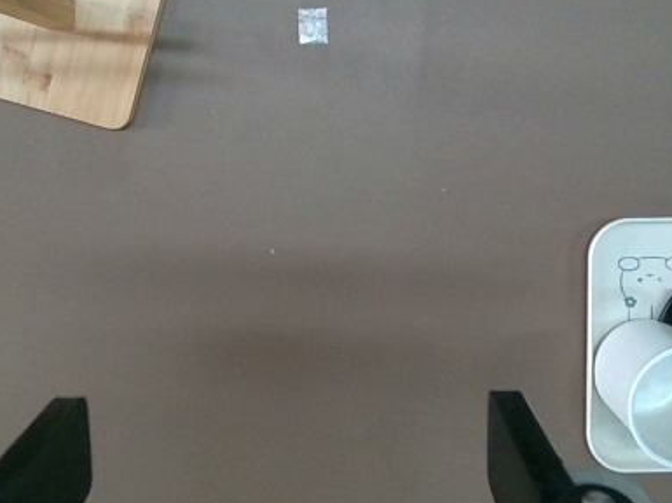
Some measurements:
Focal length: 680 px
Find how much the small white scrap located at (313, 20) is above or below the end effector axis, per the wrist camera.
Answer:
Up 138 millimeters.
